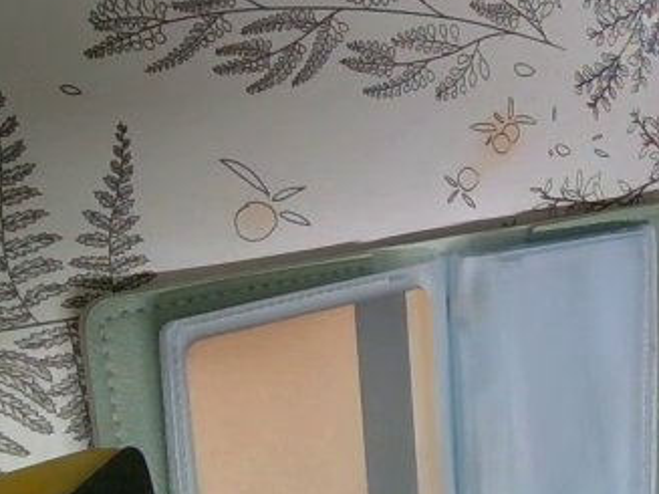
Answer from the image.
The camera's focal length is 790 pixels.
* **sensor-to-point at [486, 466] distance:** 0.184m
* **distance from camera to the point at [53, 313]:** 0.142m
* **the point at [107, 232] range from camera:** 0.144m
* **the point at [361, 267] range from camera:** 0.167m
* **the point at [488, 15] depth value:** 0.176m
* **the point at [541, 353] vs the point at [142, 160] closest:** The point at [142, 160]
* **measured distance the point at [142, 160] to the point at [53, 313]:** 0.030m
* **the point at [541, 353] to the point at [488, 15] straight line:** 0.081m
